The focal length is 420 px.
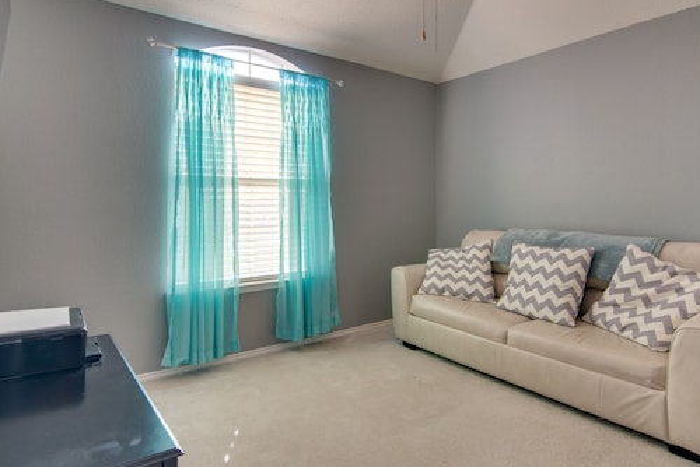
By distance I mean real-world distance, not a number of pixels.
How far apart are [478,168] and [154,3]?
3.02 m

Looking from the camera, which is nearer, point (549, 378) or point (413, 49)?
point (549, 378)

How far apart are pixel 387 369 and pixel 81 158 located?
8.12 feet

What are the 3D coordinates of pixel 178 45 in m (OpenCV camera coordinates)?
(-1.21, -1.33, 2.92)

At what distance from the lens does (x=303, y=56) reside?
351 cm

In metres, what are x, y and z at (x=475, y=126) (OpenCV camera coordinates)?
(1.25, -1.07, 4.07)

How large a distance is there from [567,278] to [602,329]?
1.21 feet

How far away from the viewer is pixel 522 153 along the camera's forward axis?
3.69 m

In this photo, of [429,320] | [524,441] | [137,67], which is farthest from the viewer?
[429,320]

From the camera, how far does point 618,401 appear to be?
7.16ft

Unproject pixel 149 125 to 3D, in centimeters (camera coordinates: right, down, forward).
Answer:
(-136, -74, 282)

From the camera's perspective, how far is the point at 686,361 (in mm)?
1935

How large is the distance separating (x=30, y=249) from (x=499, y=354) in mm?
2971

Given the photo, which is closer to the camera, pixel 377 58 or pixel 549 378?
pixel 549 378

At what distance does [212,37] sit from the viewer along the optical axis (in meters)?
3.06

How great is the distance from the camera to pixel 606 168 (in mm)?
3156

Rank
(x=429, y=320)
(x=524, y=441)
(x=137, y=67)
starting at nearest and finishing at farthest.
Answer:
(x=524, y=441), (x=137, y=67), (x=429, y=320)

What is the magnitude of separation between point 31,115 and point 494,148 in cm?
357

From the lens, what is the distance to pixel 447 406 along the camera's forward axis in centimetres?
250

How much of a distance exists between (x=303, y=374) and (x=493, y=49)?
3204 millimetres

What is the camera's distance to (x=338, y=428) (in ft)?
7.44

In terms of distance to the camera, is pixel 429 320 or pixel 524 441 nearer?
pixel 524 441

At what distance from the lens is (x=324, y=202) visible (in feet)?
11.6
